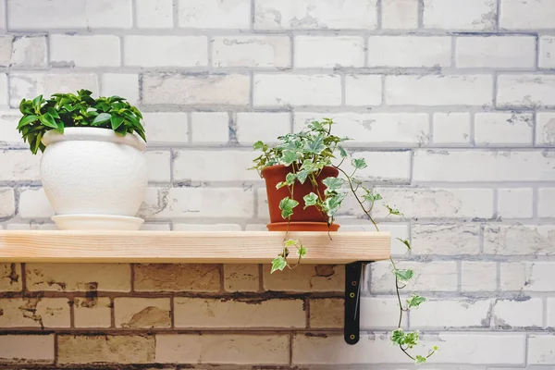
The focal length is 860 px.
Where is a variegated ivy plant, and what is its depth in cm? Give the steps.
Location: (330, 202)
Edges: (289, 135), (428, 357)
Size in pixels = √((428 - 289)² + (357 - 135)²) = 262 px
True size ≈ 45.5 cm
Distance = focal length × true size / size in pixels = 860 × 45.5 / 262 = 149.4 cm
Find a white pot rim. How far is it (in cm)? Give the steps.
Location: (93, 137)
Edges: (44, 134), (145, 142)
Size in pixels = √((145 - 44)² + (142 - 134)²) = 101 px
True size ≈ 17.6 cm
Distance = focal length × true size / size in pixels = 860 × 17.6 / 101 = 149.9 cm
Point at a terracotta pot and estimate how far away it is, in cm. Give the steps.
Location: (298, 195)
Edges: (262, 176), (338, 226)
Size in pixels = √((338 - 262)² + (226 - 176)²) = 91 px
True size ≈ 15.9 cm
Distance = focal length × true size / size in pixels = 860 × 15.9 / 91 = 150.3 cm
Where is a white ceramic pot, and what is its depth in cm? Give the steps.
Location: (93, 174)
Edges: (41, 163), (145, 185)
Size in pixels = √((145 - 41)² + (185 - 163)²) = 106 px
True size ≈ 18.5 cm
Distance = focal length × true size / size in pixels = 860 × 18.5 / 106 = 150.1 cm
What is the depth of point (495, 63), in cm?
171.1
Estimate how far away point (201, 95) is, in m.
1.698
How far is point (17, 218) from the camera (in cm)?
167.8
